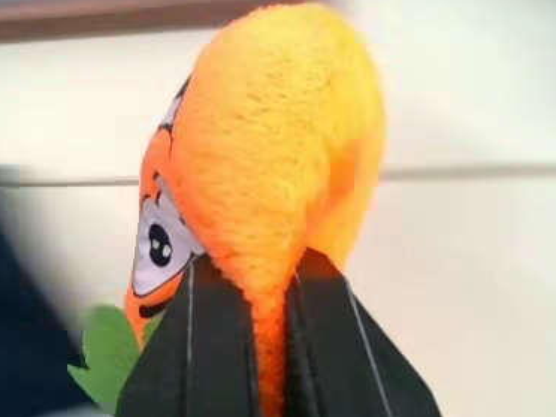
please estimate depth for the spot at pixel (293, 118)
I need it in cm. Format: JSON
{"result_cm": 8.7}
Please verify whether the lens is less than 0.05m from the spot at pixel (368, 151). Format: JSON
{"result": false}
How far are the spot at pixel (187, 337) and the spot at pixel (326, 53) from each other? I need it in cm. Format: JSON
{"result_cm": 5.1}
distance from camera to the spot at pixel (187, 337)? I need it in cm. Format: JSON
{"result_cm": 6.9}
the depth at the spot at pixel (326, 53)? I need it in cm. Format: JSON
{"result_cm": 9.5}
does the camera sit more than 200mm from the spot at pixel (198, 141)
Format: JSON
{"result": false}
